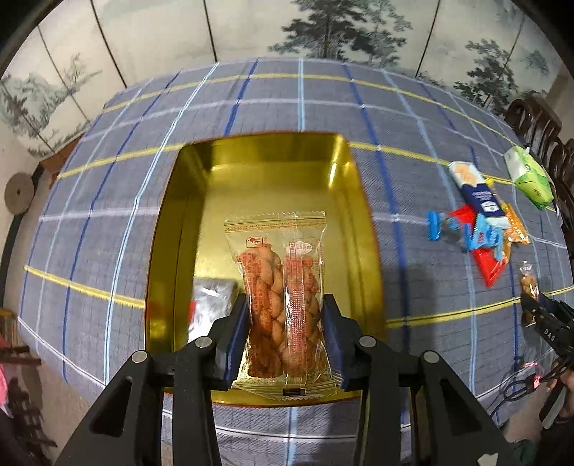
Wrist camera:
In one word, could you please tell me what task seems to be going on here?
Packing
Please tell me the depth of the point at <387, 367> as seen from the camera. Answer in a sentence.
Seen from the camera, the point at <387, 367> lies at a depth of 6.0 cm.
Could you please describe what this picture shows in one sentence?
A black two-fingered gripper holds a clear bag of brown, nut-like items over an open yellow box on a table with a checked tablecloth.
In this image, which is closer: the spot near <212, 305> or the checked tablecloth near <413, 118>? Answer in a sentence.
Checking the spot near <212, 305> against the checked tablecloth near <413, 118>, the one with less depth is the spot near <212, 305>.
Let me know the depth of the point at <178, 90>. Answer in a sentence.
The camera is separated from the point at <178, 90> by 35.1 cm.
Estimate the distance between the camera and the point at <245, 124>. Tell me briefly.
The point at <245, 124> sits 28.4 cm from the camera.
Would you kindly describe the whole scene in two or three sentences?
A table covered with a grey, blue and yellow checked cloth has an open yellow box on it, with a small packaged item inside. A black gripper holds a clear bag of brown, nut-like items above the box. More colourful packages lie on the right side of the table, where part of another black gripper is also visible.
